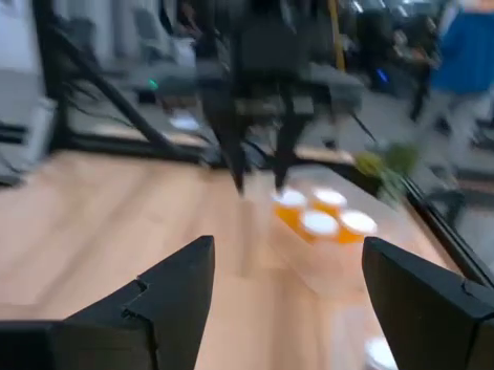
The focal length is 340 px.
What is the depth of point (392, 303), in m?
0.087
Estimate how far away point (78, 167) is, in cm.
65.7
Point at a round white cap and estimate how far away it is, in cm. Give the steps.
Position in the image: (320, 224)
Endpoints: (301, 223), (337, 223)
Apparent span = 337 − 301 = 36 px
Actual span ≈ 4.6 cm
Distance from the camera = focal length × actual span / apparent span = 340 × 4.6 / 36 = 43.4 cm
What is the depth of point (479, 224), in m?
2.402
